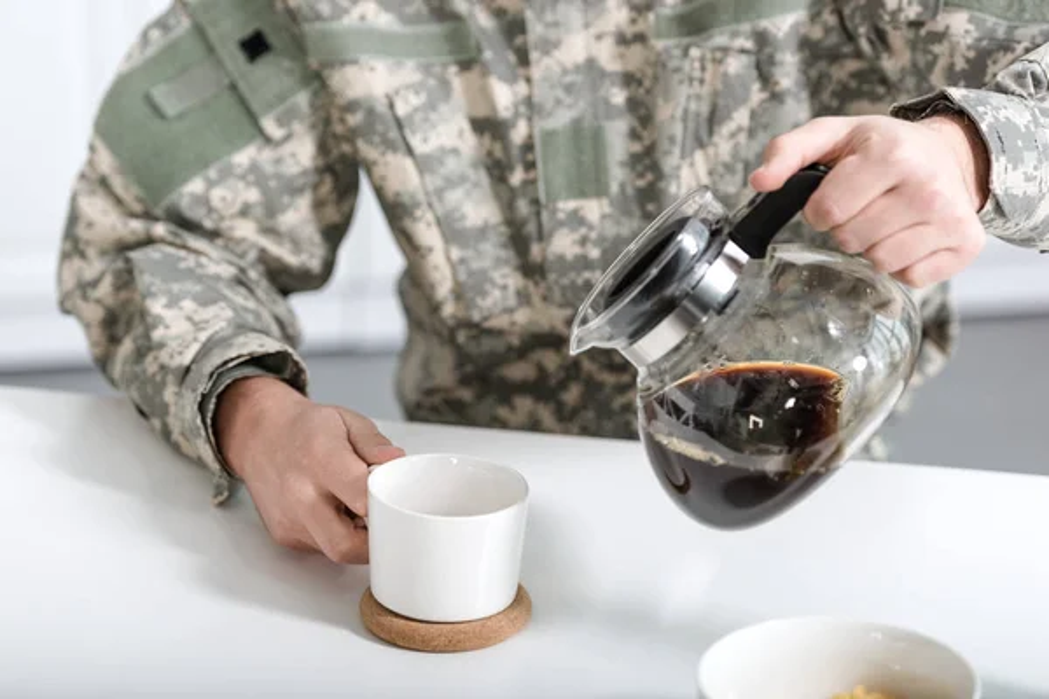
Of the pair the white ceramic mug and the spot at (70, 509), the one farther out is the spot at (70, 509).
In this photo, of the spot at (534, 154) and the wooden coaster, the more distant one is the spot at (534, 154).
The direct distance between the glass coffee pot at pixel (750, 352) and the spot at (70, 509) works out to 50 centimetres.
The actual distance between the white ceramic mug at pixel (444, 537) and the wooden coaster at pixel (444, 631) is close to 5 centimetres.
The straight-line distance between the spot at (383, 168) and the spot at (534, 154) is 11 centimetres.
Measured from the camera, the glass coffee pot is 115 centimetres away.
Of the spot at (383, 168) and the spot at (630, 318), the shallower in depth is the spot at (630, 318).
